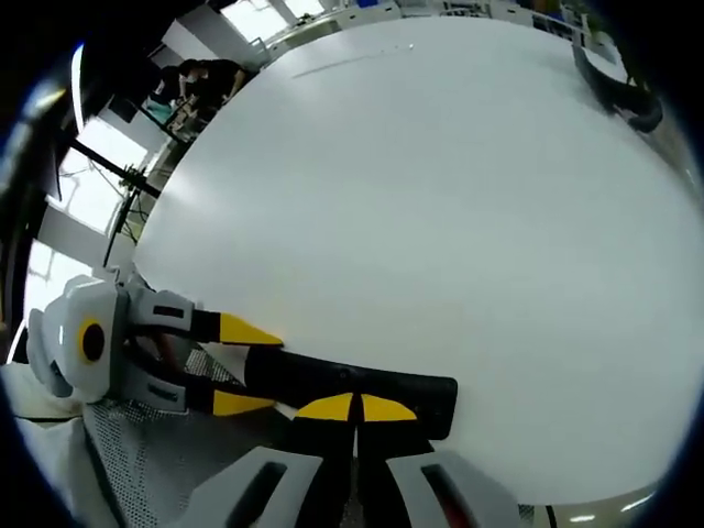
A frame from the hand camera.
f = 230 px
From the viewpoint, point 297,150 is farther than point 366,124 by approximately 3cm.
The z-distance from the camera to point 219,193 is 30cm.
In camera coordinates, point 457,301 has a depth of 13cm.
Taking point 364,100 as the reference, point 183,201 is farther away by 14cm.
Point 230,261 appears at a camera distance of 23cm.
